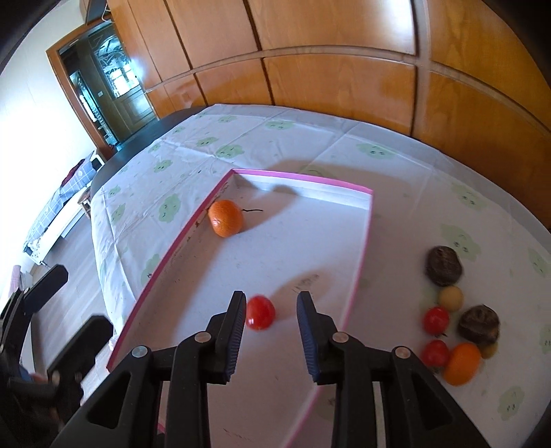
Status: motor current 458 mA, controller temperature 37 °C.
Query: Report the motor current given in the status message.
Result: The motor current is 458 mA.
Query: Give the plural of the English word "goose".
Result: The plural of "goose" is "geese".
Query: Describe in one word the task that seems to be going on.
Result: Sorting
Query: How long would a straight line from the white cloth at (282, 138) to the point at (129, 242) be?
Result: 323 millimetres
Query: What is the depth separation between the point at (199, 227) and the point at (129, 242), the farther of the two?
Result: 44 millimetres
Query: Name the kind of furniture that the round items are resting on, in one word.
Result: Table
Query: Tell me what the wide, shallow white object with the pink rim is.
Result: It is a tray.
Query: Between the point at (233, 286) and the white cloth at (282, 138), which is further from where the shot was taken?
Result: the white cloth at (282, 138)
